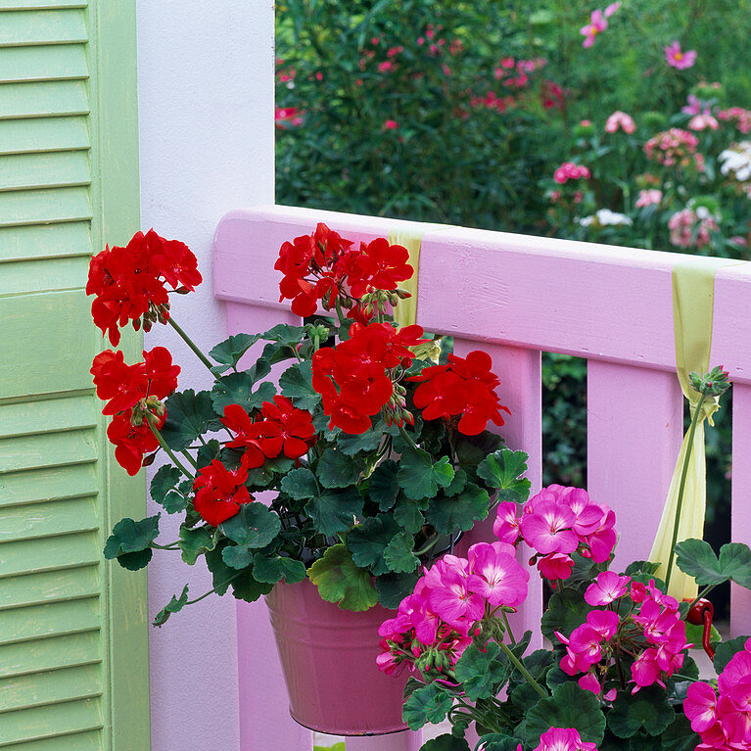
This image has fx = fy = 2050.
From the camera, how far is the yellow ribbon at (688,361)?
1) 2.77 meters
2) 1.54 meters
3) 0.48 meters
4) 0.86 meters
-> 2) 1.54 meters
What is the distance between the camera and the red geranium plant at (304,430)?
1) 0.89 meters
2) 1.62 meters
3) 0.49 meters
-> 2) 1.62 meters
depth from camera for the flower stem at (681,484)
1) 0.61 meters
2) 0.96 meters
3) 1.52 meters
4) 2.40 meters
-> 3) 1.52 meters
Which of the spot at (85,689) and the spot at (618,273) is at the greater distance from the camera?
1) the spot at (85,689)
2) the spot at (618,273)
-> 1) the spot at (85,689)
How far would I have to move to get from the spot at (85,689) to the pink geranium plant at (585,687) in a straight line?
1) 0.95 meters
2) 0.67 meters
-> 2) 0.67 meters
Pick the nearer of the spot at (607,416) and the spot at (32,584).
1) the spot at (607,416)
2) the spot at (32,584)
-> 1) the spot at (607,416)
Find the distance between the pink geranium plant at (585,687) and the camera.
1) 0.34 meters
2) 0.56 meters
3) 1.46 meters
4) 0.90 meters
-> 3) 1.46 meters
